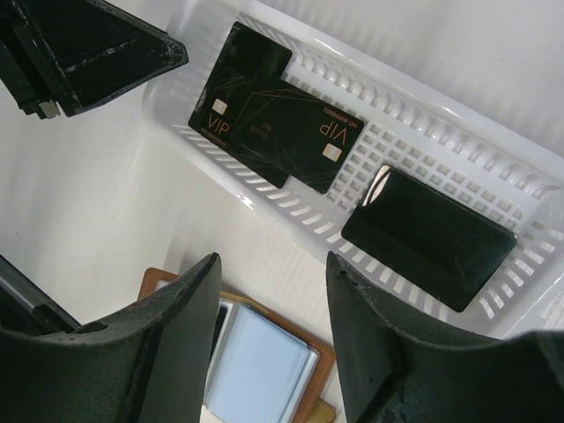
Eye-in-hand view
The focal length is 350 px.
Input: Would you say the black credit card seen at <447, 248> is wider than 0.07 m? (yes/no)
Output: no
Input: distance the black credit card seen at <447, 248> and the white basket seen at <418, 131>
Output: approximately 0.073 m
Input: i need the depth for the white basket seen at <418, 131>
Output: approximately 0.210 m
